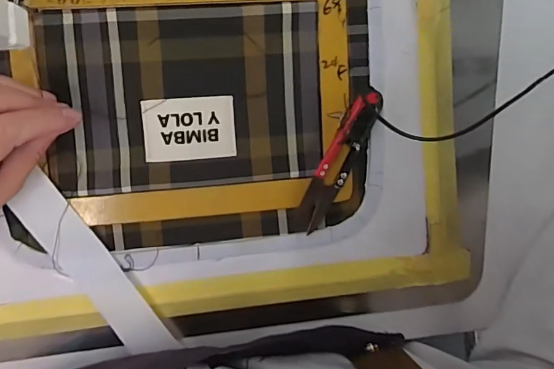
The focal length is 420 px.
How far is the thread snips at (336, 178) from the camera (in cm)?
28.5
